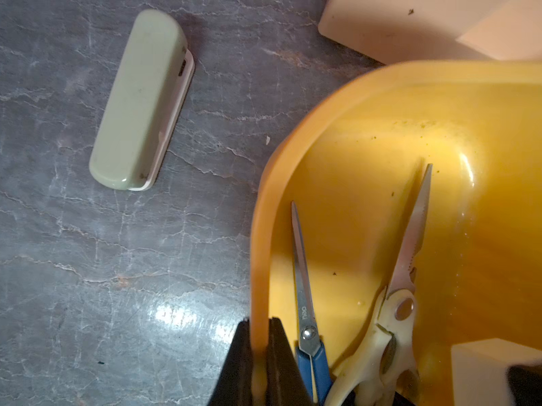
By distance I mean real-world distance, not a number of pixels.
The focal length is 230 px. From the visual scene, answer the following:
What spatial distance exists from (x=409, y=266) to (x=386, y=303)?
0.093ft

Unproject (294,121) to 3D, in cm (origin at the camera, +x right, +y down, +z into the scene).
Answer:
(1.8, -6.1, 18.4)

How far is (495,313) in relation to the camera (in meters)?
0.153

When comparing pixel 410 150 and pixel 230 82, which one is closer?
pixel 410 150

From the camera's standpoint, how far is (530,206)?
0.132 meters

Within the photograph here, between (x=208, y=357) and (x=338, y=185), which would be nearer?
(x=338, y=185)

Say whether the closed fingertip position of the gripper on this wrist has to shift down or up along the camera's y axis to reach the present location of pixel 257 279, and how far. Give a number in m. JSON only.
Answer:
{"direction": "up", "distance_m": 0.026}

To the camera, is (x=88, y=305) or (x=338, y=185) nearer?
(x=338, y=185)

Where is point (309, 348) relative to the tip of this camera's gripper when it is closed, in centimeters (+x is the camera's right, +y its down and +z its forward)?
(3.1, 4.3, 6.2)

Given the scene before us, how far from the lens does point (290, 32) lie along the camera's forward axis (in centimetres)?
18.3

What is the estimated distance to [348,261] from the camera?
0.155 meters

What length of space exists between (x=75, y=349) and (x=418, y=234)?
0.258m

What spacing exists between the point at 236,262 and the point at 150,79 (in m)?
0.130

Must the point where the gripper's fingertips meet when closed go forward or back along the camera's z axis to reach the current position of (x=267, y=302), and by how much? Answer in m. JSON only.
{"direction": "back", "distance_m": 0.018}

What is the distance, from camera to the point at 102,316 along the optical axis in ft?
0.546

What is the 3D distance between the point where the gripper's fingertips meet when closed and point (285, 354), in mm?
24

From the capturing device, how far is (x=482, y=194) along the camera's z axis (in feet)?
0.496

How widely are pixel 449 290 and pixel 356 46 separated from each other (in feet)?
0.603

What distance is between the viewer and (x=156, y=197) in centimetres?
17.1

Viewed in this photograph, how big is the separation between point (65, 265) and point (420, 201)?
9.96 inches

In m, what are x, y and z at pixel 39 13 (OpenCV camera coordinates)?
(-0.172, -0.132, 0.160)

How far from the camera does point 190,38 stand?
173 millimetres

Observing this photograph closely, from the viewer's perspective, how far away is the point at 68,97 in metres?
0.163

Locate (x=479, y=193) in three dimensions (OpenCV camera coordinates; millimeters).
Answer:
(132, -6, 152)

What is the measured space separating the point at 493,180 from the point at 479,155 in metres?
0.016
